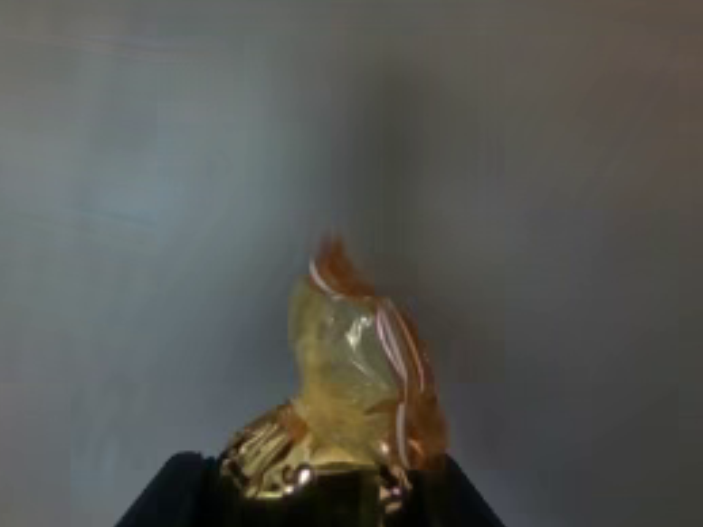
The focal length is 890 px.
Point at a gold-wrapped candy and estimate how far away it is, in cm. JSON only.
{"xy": [321, 460], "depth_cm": 8.3}
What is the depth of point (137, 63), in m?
0.221
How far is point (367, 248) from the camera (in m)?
0.220
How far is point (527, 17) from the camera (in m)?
0.219
